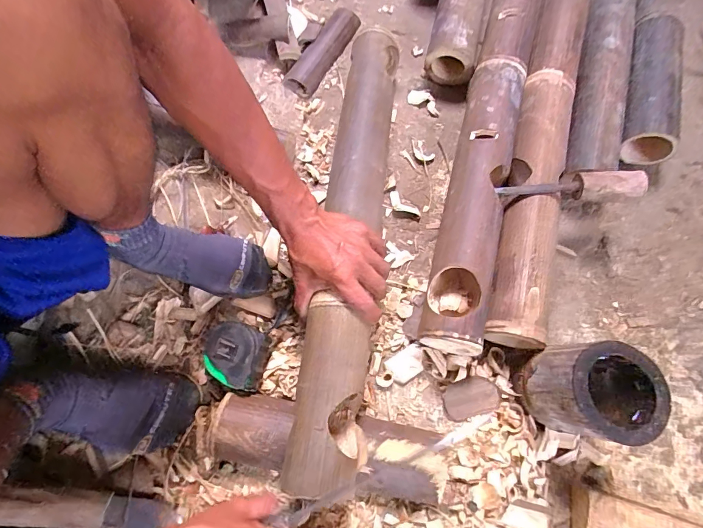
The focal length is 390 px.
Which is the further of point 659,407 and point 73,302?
point 73,302

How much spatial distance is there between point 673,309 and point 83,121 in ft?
2.35

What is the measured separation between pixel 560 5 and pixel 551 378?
0.56 metres

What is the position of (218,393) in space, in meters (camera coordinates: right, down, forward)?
(-0.180, 0.175, 0.524)

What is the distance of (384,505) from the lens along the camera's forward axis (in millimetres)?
475

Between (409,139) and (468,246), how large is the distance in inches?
9.38

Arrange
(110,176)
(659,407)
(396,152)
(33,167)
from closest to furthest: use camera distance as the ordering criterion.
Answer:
(33,167) < (110,176) < (659,407) < (396,152)

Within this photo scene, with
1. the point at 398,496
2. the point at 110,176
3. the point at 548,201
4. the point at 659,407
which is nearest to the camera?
the point at 110,176

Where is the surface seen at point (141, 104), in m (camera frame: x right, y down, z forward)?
(-0.146, -0.111, 0.269)

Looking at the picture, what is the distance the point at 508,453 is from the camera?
48.2 cm

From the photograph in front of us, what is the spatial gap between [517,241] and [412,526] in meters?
0.37

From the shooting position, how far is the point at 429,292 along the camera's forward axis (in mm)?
516

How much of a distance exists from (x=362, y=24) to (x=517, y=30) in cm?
30.1

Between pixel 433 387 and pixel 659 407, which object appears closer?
pixel 659 407

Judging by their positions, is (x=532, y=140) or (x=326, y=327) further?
(x=532, y=140)

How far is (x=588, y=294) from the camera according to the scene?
0.56m

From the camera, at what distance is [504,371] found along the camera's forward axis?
509 millimetres

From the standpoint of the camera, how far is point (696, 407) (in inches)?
19.74

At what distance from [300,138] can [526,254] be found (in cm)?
39.9

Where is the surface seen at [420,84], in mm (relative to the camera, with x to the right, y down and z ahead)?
(124, -322, 695)

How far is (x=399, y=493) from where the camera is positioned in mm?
446

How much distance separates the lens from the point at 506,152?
53.5 cm

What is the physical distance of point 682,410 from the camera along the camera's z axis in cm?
50.3
